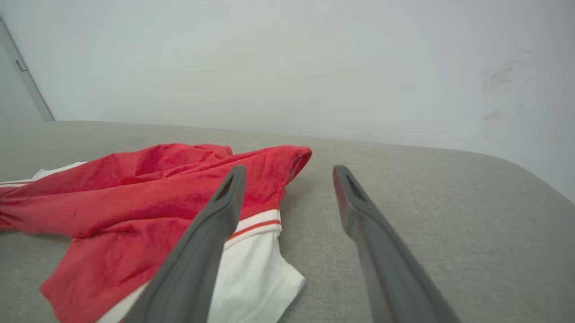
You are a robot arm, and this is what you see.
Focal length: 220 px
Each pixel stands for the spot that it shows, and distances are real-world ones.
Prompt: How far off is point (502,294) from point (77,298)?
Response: 325 millimetres

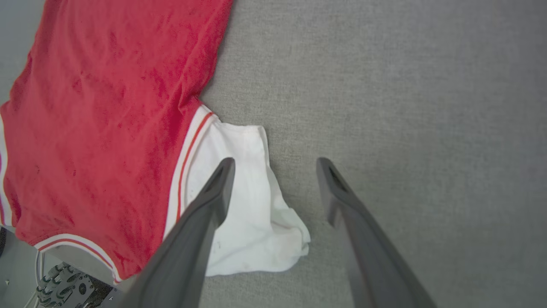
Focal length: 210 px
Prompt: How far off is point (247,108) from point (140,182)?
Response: 126 millimetres

